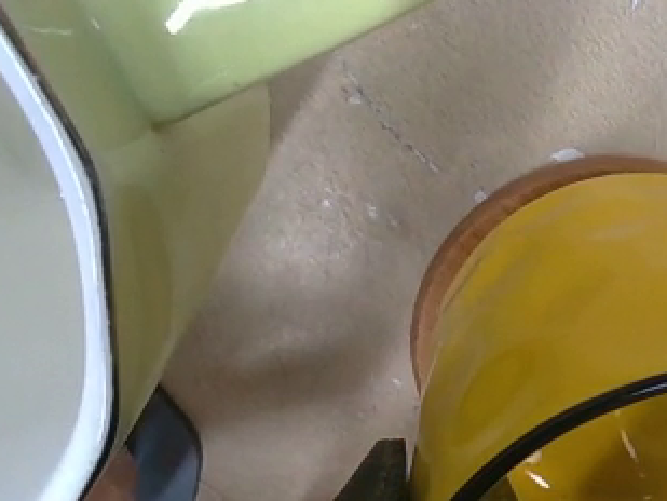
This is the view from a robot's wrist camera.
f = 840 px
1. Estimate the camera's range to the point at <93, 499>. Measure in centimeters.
17.6 centimeters
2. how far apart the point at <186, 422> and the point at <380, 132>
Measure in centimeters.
8.8 centimeters
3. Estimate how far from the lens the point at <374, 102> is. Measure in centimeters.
18.3 centimeters
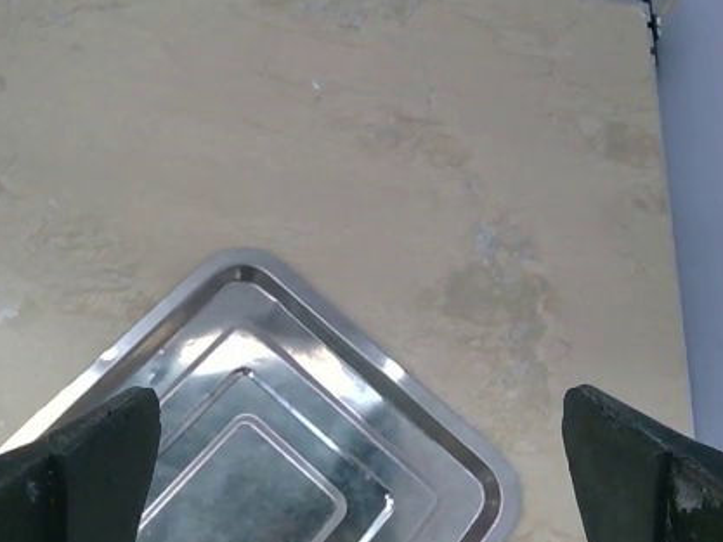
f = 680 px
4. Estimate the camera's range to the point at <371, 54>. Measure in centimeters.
54.9 centimeters
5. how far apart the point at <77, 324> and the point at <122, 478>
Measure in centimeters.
32.9 centimeters
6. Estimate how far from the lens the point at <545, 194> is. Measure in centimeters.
52.6 centimeters
